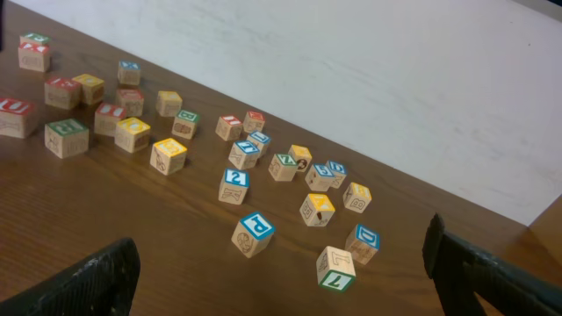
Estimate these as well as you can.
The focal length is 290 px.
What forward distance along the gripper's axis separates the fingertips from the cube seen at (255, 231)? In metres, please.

Around 0.159 m forward.

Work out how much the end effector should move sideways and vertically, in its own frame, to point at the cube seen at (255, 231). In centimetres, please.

Move 2.5 cm to the left and 11.7 cm down.

